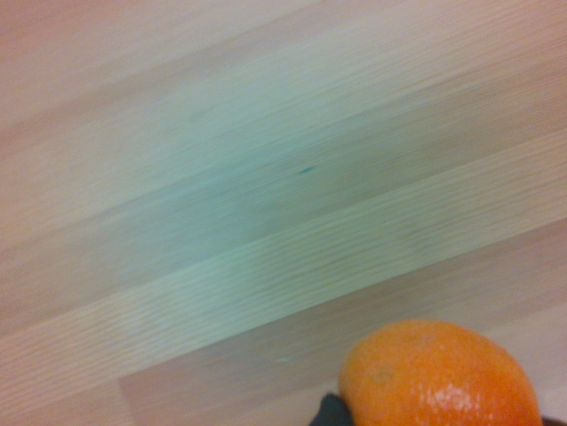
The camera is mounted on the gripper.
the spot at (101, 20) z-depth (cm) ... 26.6
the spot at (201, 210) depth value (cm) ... 27.5
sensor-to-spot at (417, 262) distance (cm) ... 27.8
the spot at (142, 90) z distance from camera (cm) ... 26.9
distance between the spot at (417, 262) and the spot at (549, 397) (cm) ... 9.9
